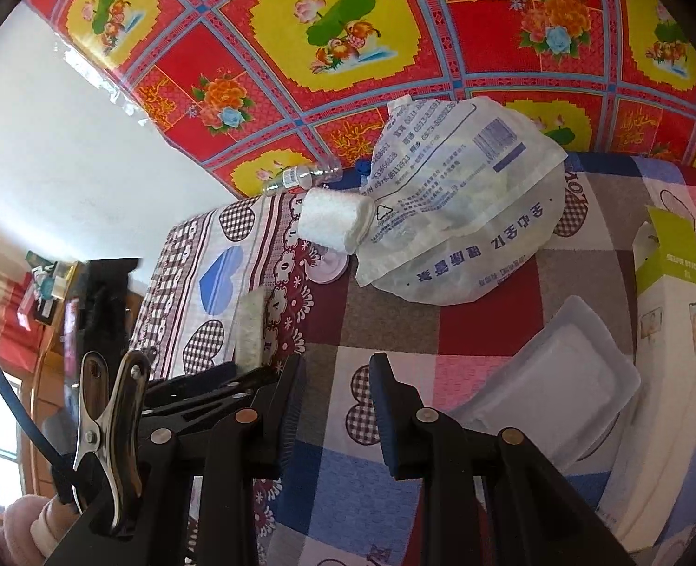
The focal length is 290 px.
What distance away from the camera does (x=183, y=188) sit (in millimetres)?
350

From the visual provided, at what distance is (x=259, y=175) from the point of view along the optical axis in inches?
12.32

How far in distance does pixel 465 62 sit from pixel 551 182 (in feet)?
0.358

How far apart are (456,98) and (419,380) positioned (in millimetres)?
222

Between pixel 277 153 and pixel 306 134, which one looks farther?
pixel 277 153

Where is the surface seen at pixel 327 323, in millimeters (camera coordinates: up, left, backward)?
(-33, 16, -227)

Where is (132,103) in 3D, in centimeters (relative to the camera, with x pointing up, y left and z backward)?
(19.8, 23.2, -19.7)

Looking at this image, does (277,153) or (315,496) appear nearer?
(315,496)

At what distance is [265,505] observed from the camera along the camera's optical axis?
0.577ft

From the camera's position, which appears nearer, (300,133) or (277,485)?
(277,485)

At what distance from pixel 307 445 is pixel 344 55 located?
297mm

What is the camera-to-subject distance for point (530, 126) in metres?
0.141

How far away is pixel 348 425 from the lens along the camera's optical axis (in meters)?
0.184

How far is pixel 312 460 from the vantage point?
0.182 metres

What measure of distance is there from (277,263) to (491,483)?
257 millimetres

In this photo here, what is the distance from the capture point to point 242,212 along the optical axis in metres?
0.337

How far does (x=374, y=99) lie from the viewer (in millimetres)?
207

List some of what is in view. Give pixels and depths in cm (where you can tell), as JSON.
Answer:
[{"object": "small clear bottle", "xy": [304, 176]}, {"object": "crumpled translucent printed bag", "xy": [460, 218], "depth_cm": 19.4}, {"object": "bedspread", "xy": [385, 329], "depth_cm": 20.4}, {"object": "clear plastic tray", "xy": [562, 385]}, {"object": "pink round lid", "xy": [327, 267], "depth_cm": 24.8}, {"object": "white gauze roll", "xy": [337, 225], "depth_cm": 22.8}]
